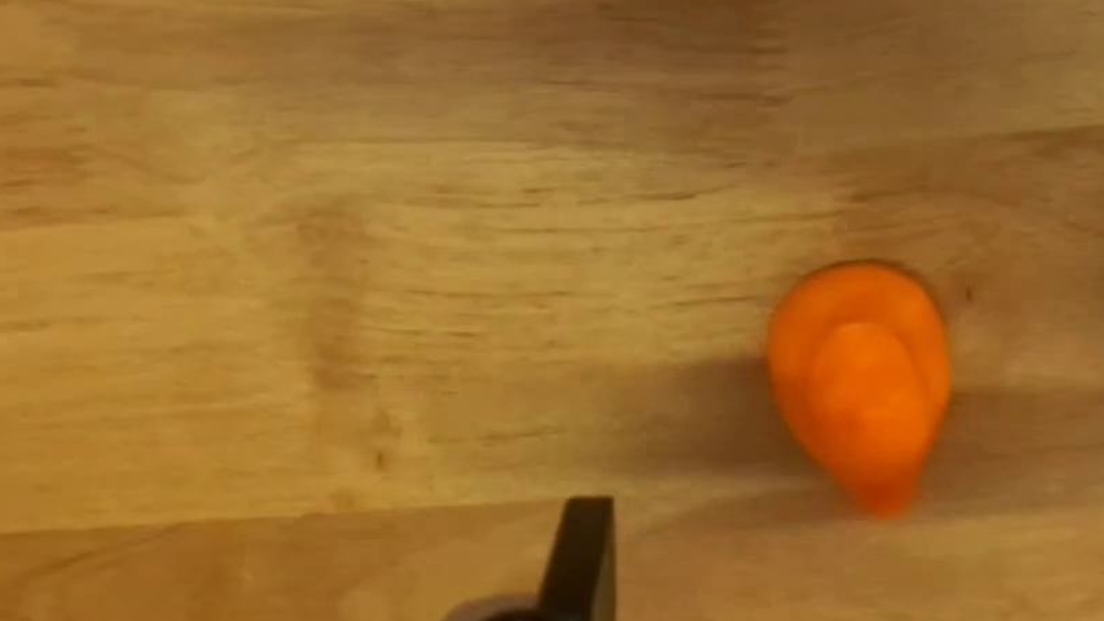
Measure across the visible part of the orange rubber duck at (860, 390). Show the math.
Actual size: about 3.5 cm
Opposite edges: (777, 406), (949, 374)
Apparent size = sqrt((949 - 777)^2 + (406 - 374)^2) = 175 px
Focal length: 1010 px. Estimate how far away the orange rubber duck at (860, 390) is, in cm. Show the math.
Depth = focal length * actual size / apparent size = 1010 * 3.5 / 175 = 20.2 cm
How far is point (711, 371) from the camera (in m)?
0.228
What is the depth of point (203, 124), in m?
0.213
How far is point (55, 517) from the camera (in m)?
0.258
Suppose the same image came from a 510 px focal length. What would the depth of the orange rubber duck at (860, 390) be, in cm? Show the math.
Depth = focal length * actual size / apparent size = 510 * 3.5 / 175 = 10.2 cm
